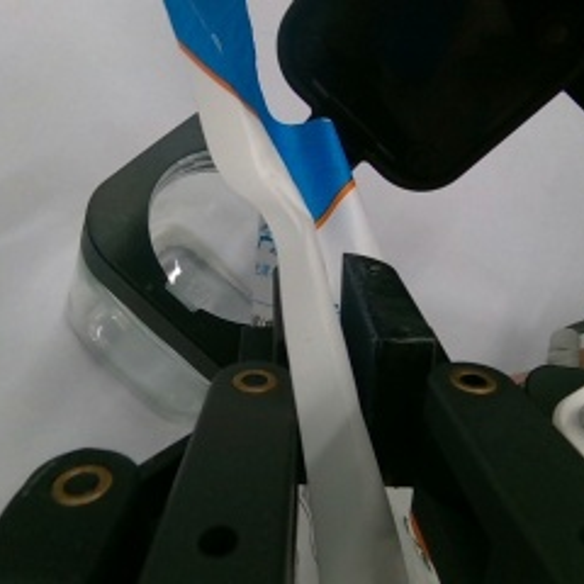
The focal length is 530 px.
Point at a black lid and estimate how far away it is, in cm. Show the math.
Location: (429, 74)
Opposite edges: (300, 94), (556, 94)
Size in pixels = 556 − 300 = 256 px
Real size ≈ 7.4 cm
Depth = focal length × real size / size in pixels = 530 × 7.4 / 256 = 15.3 cm
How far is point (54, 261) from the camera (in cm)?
21.0
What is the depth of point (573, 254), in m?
0.357
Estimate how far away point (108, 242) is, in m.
0.136
